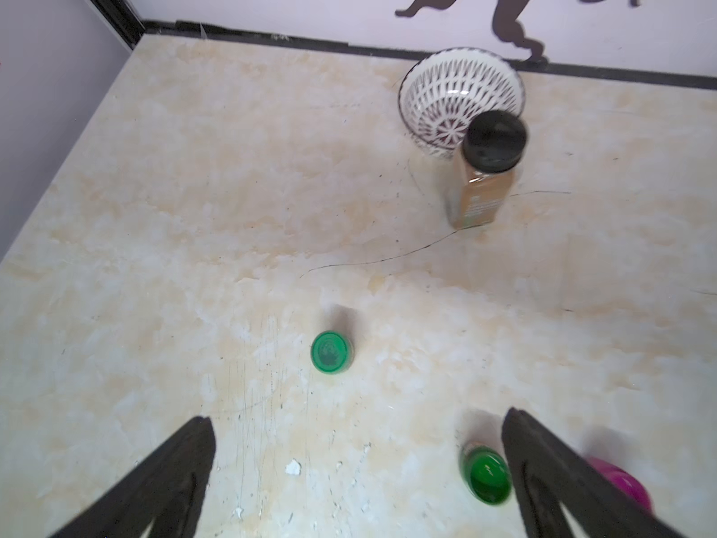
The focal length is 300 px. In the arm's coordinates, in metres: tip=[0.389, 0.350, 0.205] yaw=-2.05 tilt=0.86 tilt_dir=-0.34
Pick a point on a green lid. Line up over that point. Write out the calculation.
Green lid: pixel (330, 348)
Where the gripper would land: (391, 406)
Gap right in the image ≈ -0.048 m
Gap up in the image ≈ 0.043 m
Image right, in the arm's axes = (cos(yaw), sin(yaw)) = (cos(-2.05), sin(-2.05)) = (-0.461, -0.887)
Image up, in the arm's axes = (-sin(yaw), cos(yaw)) = (0.887, -0.461)
Move = gap right × image right + gap up × image up = -0.048 × (-0.461, -0.887) + 0.043 × (0.887, -0.461) = (0.060, 0.023) m
Target = tip + move = (0.389, 0.350) + (0.060, 0.023) = (0.449, 0.373) m
Length of the move = √(0.060² + 0.023²) = 0.064 m
Lined up already (within 0.02 m)? 0.064 ≥ 0.02, so no
